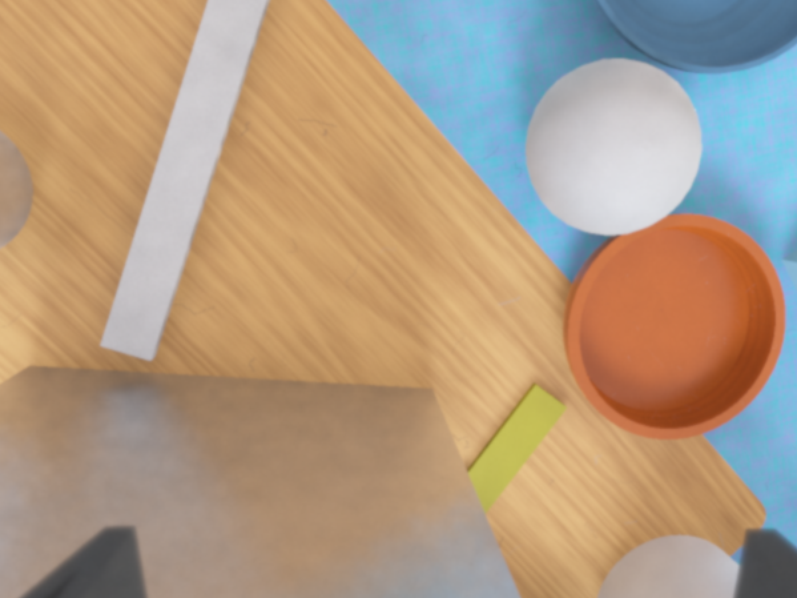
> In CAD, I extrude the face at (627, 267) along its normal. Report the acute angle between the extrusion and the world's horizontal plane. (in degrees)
90 deg
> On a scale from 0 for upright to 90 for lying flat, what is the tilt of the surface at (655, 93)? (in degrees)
54 deg
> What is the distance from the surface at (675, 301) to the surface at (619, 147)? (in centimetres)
10.4 centimetres
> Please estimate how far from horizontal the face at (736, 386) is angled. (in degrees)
82 deg
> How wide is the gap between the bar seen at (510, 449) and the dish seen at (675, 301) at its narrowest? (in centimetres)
1.1 centimetres
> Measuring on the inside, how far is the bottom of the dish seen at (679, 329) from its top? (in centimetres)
1.7 centimetres
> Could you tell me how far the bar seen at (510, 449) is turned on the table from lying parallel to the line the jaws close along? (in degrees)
53 deg
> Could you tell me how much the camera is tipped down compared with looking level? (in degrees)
79 deg
